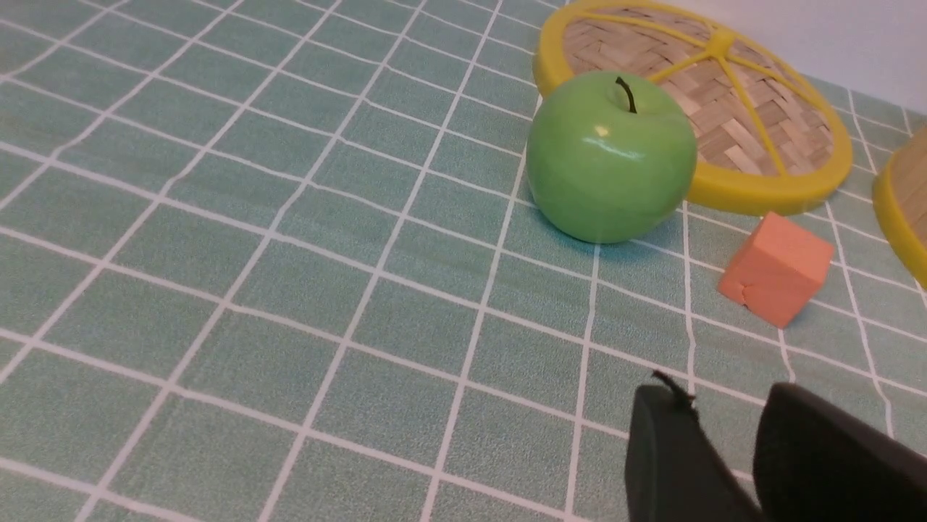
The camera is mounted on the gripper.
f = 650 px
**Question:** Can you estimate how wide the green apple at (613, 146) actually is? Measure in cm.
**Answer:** 7.7 cm

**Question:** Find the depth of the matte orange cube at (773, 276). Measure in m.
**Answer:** 0.309 m

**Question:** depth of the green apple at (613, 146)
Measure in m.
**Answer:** 0.283 m

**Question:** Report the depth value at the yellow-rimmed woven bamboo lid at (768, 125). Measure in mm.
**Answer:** 405 mm

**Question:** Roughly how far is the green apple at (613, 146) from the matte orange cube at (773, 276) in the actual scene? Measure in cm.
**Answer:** 10.2 cm

